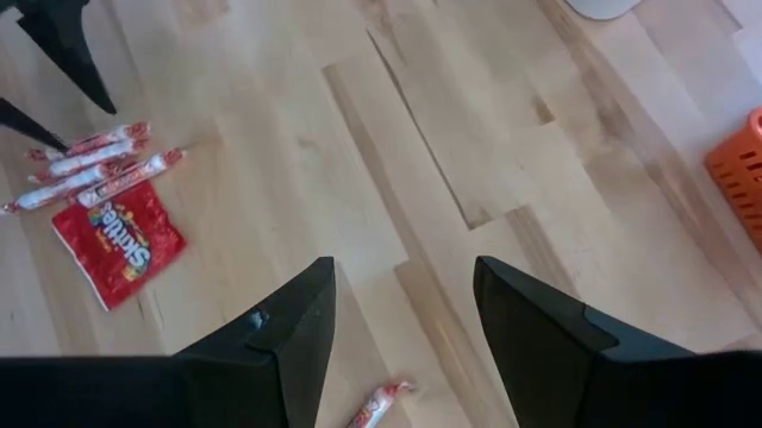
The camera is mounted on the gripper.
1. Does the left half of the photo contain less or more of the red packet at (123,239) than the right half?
more
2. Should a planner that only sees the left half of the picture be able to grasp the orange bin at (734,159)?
no
